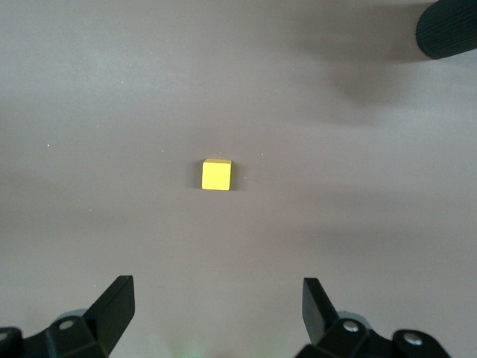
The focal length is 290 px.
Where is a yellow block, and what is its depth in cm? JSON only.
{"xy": [216, 174], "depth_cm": 51.8}
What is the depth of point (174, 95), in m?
0.536
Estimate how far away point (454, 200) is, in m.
0.581
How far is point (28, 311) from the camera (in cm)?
63.2
